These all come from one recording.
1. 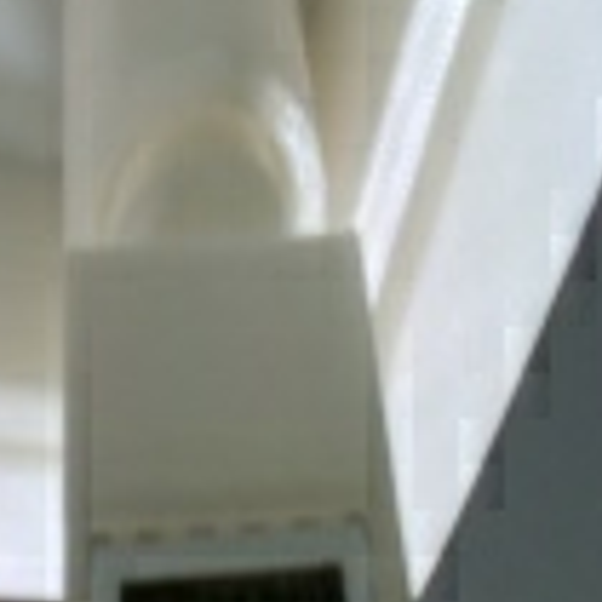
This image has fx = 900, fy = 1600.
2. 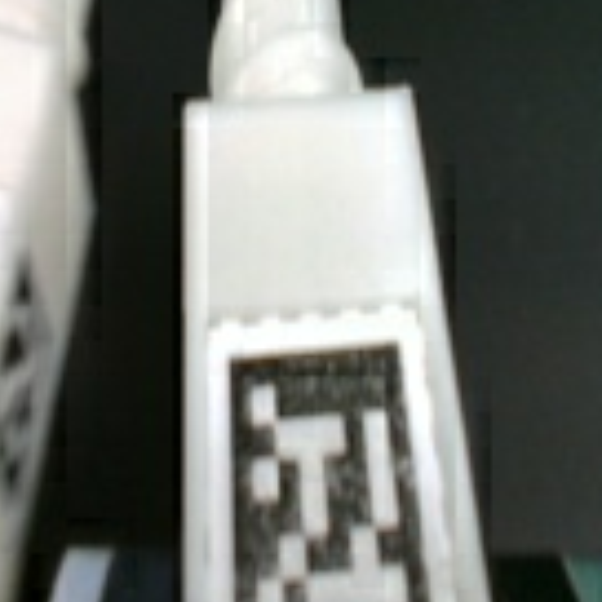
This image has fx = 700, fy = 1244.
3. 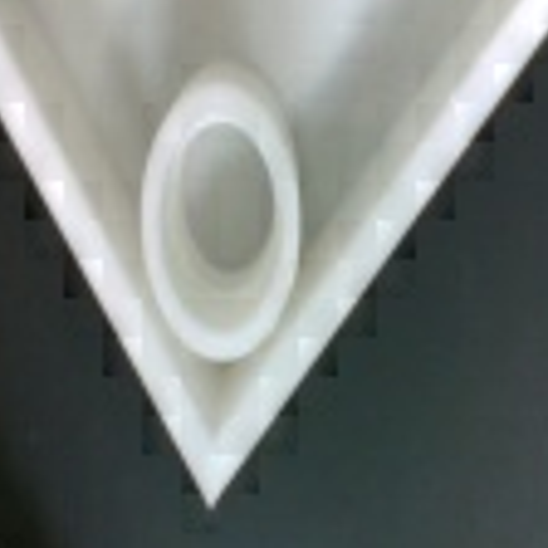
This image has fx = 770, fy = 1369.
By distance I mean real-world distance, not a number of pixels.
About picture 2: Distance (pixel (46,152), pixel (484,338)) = 3.4 inches
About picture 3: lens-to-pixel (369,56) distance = 7.1 inches
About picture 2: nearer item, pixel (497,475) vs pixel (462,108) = pixel (497,475)
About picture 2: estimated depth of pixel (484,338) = 5.6 inches
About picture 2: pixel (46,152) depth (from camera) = 4.5 inches
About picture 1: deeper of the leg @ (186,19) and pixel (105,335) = the leg @ (186,19)
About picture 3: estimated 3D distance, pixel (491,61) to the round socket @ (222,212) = 2.6 inches
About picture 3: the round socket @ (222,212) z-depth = 7.3 inches
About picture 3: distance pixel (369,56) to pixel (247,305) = 1.8 inches
